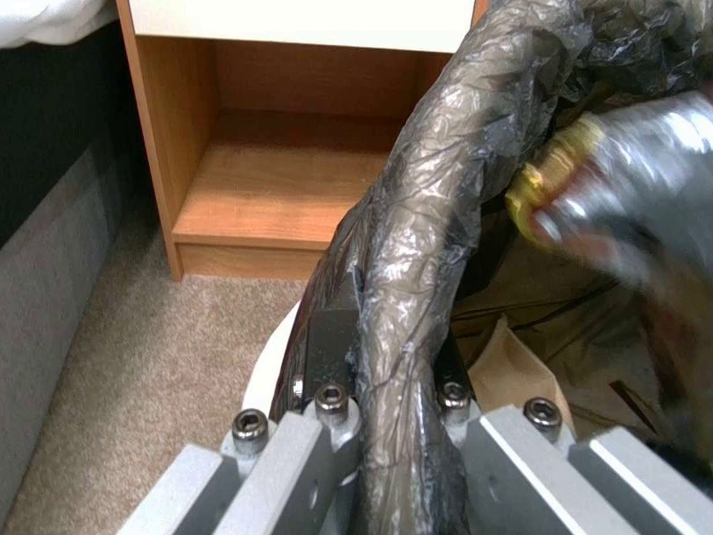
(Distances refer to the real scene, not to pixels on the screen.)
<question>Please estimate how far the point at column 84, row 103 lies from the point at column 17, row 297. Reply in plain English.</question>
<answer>The 3D distance between the point at column 84, row 103 and the point at column 17, row 297 comes to 17.2 cm.</answer>
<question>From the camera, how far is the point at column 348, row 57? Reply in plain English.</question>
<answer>The range from the camera to the point at column 348, row 57 is 76.6 cm.</answer>
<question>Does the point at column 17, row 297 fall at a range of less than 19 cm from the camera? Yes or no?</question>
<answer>no</answer>
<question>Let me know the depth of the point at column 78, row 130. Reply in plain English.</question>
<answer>The point at column 78, row 130 sits 45.1 cm from the camera.</answer>
